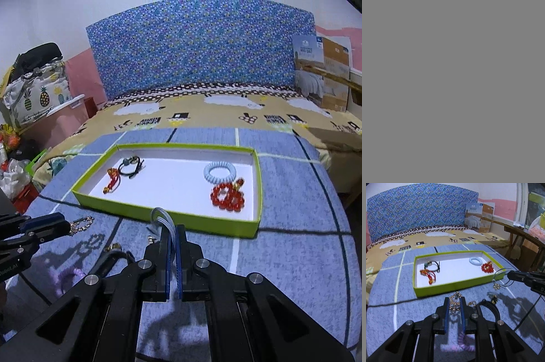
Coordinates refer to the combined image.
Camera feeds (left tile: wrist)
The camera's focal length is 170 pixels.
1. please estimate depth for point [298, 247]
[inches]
Point [298, 247] sits about 6.1 inches away.
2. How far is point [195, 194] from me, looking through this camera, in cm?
Looks like 24.3 centimetres.
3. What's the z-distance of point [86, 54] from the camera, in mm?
It's about 1054 millimetres away.
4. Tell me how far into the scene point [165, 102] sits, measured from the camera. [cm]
About 95.5 centimetres from the camera.
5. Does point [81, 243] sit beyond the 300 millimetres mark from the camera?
no
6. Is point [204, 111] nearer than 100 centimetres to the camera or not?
yes
